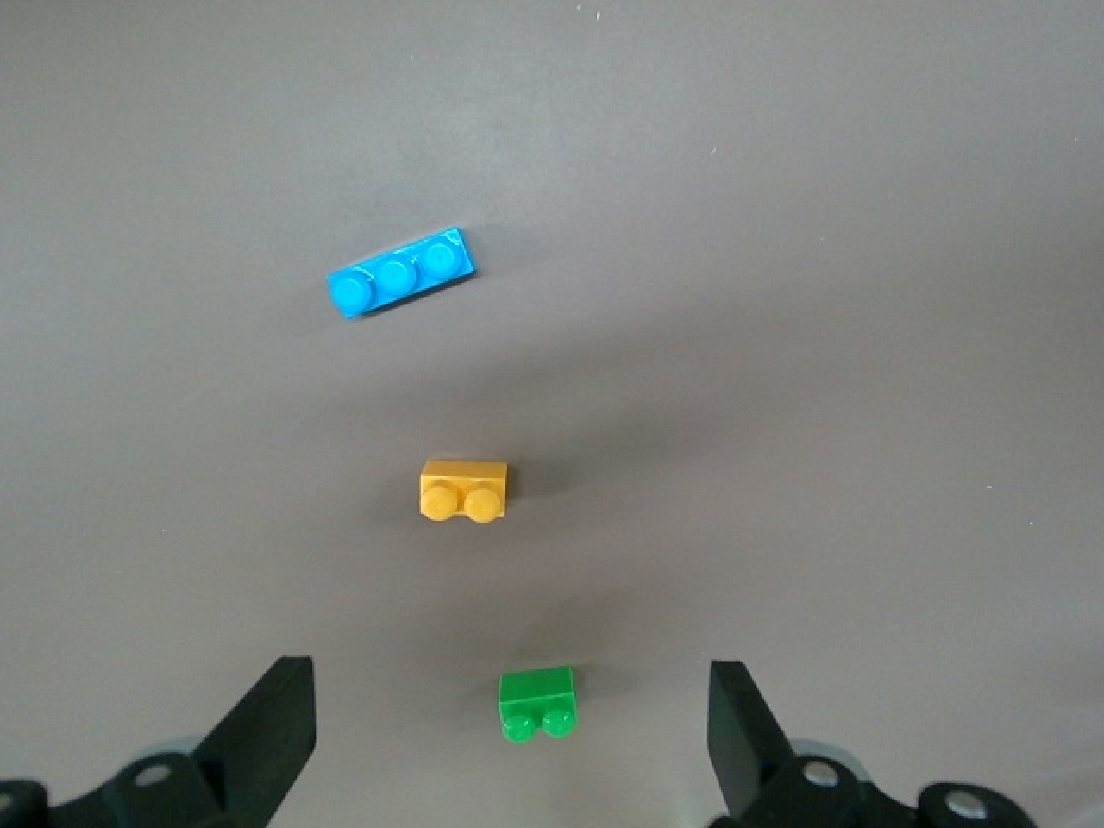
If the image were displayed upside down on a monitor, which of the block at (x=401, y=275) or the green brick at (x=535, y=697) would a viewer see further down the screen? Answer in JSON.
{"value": "the block"}
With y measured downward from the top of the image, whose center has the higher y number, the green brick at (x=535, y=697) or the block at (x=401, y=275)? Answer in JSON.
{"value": "the green brick"}
